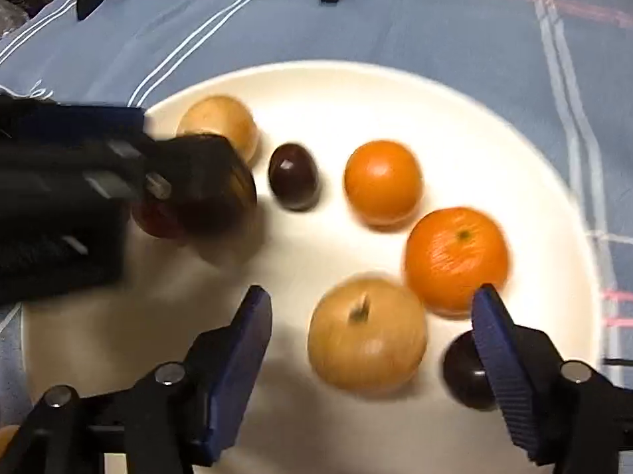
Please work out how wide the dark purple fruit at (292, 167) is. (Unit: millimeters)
24 mm
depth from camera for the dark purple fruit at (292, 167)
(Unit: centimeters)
18.7 cm
